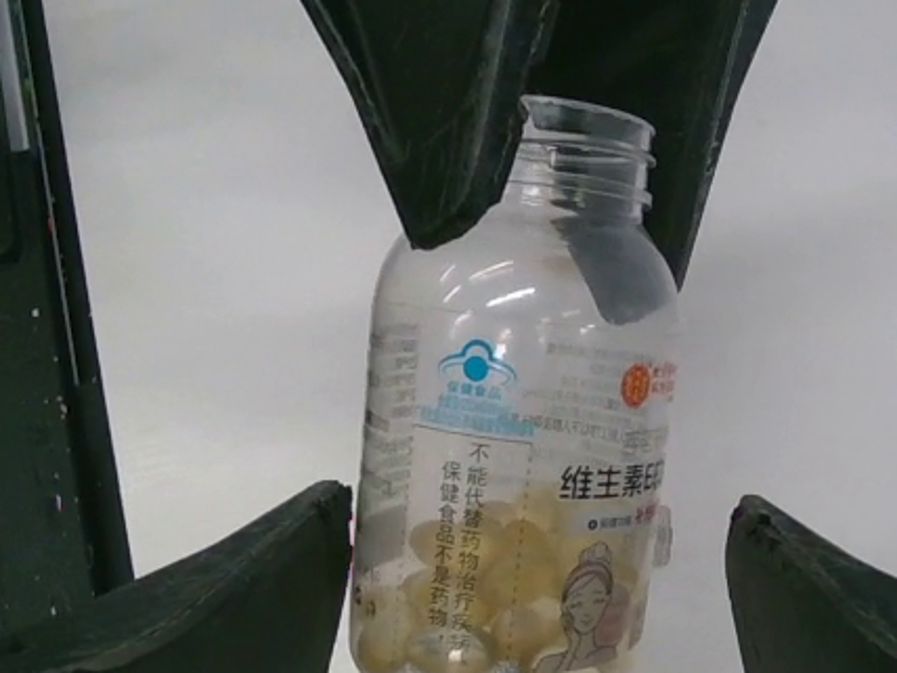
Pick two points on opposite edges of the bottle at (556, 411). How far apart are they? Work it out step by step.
Physical span ≈ 4.5 cm
Endpoints: (368, 398), (664, 420)
Span in pixels = √((664 - 368)² + (420 - 398)²) = 297 px
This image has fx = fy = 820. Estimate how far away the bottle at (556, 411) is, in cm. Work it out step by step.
Distance = focal length × physical span / span in pixels = 820 × 4.5 / 297 = 12.4 cm
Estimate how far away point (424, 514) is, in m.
0.118
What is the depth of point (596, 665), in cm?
11.8
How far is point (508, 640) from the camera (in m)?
0.116
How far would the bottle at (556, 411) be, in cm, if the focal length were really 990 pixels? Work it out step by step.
Distance = focal length × physical span / span in pixels = 990 × 4.5 / 297 = 15.0 cm
